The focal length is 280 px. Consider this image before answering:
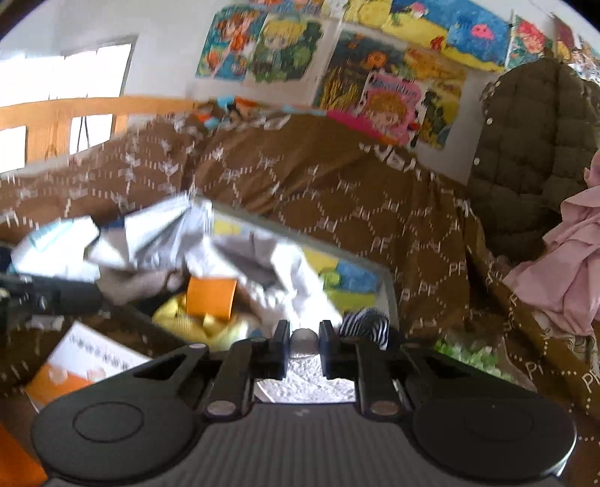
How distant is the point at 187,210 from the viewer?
0.891ft

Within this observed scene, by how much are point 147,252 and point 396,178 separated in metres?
0.523

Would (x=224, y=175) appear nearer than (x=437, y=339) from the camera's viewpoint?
No

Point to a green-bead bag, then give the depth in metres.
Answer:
(468,356), 0.250 metres

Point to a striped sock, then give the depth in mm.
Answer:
[365,324], 291 mm

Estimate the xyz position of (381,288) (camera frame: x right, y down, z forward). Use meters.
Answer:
(0.115, 0.042, 0.401)

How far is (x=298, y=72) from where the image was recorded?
0.915 m

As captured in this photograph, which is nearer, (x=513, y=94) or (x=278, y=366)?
(x=278, y=366)

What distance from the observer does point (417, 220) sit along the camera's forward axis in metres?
0.490

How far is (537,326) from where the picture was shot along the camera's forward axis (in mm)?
293

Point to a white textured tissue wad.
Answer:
[303,382]

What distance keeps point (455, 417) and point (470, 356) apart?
260 mm

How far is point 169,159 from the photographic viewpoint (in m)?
0.475

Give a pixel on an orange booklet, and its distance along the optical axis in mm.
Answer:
(82, 367), 133 mm

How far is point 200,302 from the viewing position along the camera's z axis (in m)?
0.224

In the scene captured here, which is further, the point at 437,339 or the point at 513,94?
the point at 513,94

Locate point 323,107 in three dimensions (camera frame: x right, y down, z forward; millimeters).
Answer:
(75, -591, 958)

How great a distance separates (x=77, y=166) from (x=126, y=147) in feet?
0.366

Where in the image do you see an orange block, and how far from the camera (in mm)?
(210, 296), 225 mm

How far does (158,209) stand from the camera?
0.247 meters

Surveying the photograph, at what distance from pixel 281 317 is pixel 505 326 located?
13.88 inches

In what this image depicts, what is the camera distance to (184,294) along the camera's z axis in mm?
236
